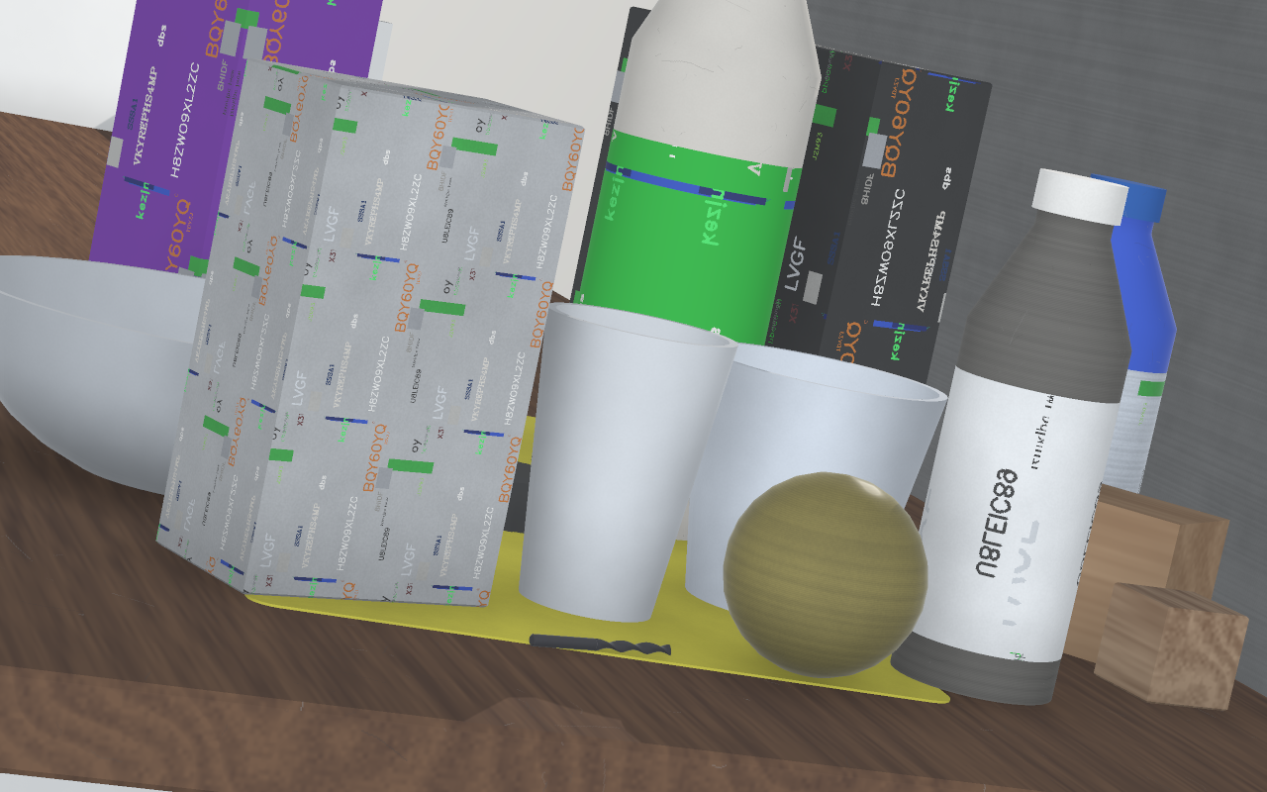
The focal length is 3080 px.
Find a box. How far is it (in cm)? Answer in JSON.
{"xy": [366, 339], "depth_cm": 95.3}
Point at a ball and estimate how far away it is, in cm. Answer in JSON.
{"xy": [825, 574], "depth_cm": 96.7}
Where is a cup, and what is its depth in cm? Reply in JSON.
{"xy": [615, 455], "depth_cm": 100.8}
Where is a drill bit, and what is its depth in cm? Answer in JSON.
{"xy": [594, 643], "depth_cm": 97.1}
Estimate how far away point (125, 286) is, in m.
1.184
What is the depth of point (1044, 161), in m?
2.068
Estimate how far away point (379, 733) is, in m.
0.845
